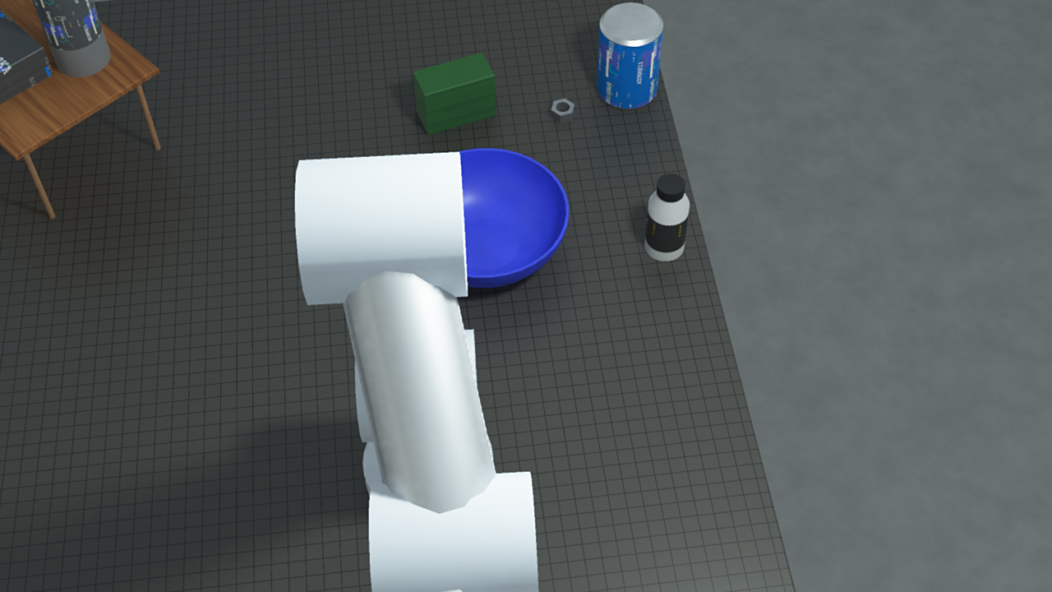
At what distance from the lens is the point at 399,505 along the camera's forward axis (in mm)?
892

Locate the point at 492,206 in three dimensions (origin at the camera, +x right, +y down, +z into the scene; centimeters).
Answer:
(-3.8, -10.2, 159.2)

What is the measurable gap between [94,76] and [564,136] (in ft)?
1.772

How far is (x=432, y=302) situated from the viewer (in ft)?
2.946

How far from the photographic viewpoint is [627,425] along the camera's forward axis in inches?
56.03

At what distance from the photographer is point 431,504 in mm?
889

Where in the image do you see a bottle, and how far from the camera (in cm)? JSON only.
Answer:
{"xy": [667, 219], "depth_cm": 149.4}

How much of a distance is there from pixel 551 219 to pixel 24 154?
1.868ft

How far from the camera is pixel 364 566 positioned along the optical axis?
133.1 centimetres

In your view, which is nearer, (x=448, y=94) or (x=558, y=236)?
(x=558, y=236)

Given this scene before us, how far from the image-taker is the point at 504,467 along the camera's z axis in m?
1.395

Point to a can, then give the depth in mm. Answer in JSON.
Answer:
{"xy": [629, 55], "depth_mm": 1619}

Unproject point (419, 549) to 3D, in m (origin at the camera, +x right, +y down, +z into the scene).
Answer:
(-0.067, 0.159, 0.878)

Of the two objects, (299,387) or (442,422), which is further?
(299,387)

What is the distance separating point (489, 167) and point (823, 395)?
837 millimetres

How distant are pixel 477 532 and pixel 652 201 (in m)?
0.688

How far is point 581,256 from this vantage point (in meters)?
1.556

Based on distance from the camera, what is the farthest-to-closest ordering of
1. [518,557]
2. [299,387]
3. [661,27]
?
[661,27] > [299,387] > [518,557]

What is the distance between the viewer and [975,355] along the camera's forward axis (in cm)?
222.5
